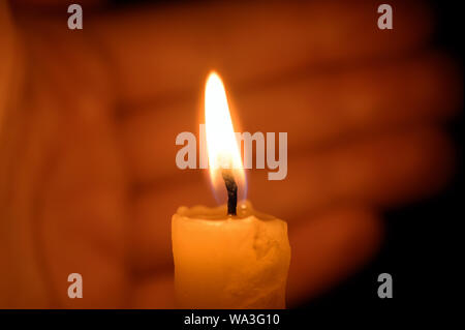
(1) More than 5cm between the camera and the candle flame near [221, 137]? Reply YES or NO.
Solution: YES.
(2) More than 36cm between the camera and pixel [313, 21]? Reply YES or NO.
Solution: NO.
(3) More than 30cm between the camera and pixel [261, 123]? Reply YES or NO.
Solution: NO.
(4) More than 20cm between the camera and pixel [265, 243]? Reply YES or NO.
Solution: NO.
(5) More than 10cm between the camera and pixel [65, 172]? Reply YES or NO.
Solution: YES.
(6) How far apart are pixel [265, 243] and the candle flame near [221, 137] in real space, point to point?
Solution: 2.1cm.
